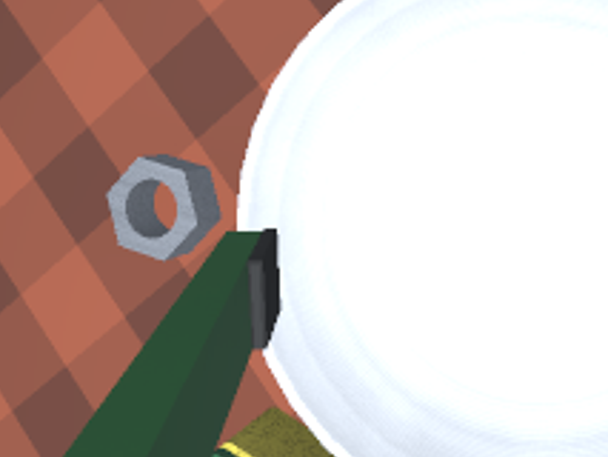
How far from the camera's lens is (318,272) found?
0.729 feet

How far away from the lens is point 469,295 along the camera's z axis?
216 mm

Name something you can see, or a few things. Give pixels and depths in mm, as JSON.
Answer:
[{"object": "bowl", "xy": [532, 235], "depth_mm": 207}, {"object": "nut", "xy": [144, 215], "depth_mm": 249}]

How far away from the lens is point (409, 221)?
21.9 centimetres

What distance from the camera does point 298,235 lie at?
22.0cm

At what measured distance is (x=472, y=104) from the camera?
20.8cm
